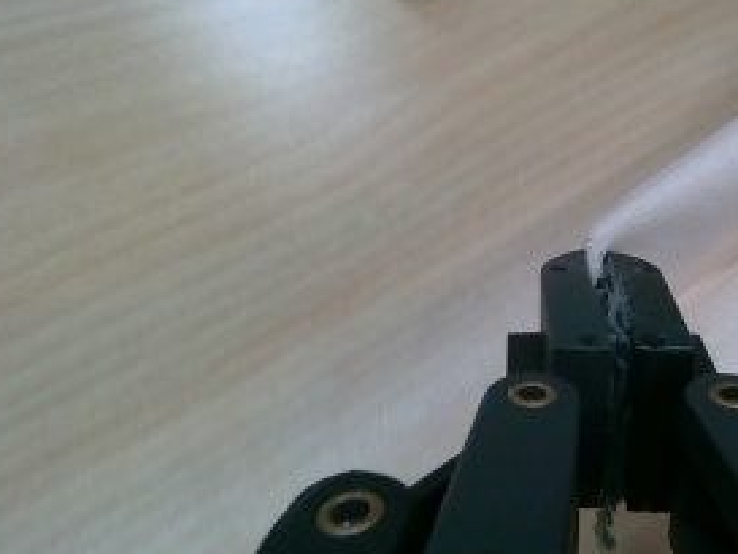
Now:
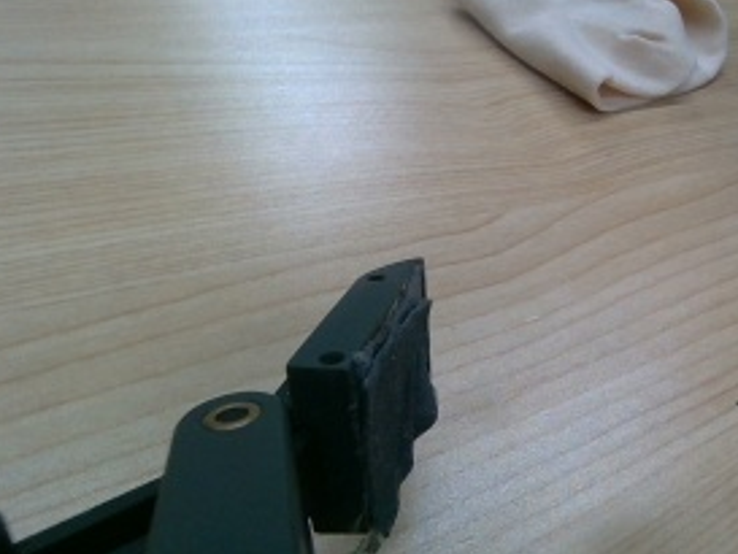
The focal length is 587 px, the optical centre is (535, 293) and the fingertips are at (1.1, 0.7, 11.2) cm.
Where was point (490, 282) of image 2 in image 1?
[329, 189]
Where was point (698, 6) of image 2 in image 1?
out of view
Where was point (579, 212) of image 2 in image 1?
[420, 99]
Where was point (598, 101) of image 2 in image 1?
out of view
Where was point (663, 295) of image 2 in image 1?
[502, 168]
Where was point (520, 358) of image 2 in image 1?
[356, 257]
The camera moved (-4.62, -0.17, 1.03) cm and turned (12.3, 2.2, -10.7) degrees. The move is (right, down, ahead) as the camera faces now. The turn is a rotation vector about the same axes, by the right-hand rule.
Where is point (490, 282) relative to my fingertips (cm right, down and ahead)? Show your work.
Match in image 1: (329, 189)
Lens distortion: small
With the camera's turn undone = (329, 189) rotated by (-12.3, -2.2, 10.7) degrees = (319, 277)
Shift in x = 319 - 490 = -171 px
Pixels from centre = 319 - 535 = -216 px
Depth = (focal length * move right - pixels from centre * move ahead) / shift = (587 * (-4.62) - (-216) * 1.03) / (-171) = (-2711.94 - (-222.48)) / (-171) = -2489.46 / (-171) = 14.6 cm
Right of the camera = (x - centre x) * depth / focal length = (490 - 535) * 14.6 / 587 = -1.1 cm
Down from the camera = (y - centre y) * depth / focal length = (282 - 293) * 14.6 / 587 = -0.3 cm
From the fingertips = (right, down, depth) - fingertips = (-1.1, -0.3, 14.6) - (1.1, 0.7, 11.2) = (-2.2, -1.0, 3.4) cm
Would the fingertips close on that exact spot? no
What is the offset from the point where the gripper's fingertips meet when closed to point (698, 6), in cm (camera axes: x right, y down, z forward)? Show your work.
Match in image 1: out of view, so can't triangulate
Depth: about 25.4 cm
Right of the camera = (x - centre x) * depth / focal length = (698 - 535) * 25.4 / 587 = 7.1 cm
Down from the camera = (y - centre y) * depth / focal length = (6 - 293) * 25.4 / 587 = -12.4 cm
From the fingertips = (right, down, depth) - fingertips = (7.1, -12.4, 25.4) - (1.1, 0.7, 11.2) = (6.0, -13.1, 14.2) cm
Would the fingertips close on that exact spot? no
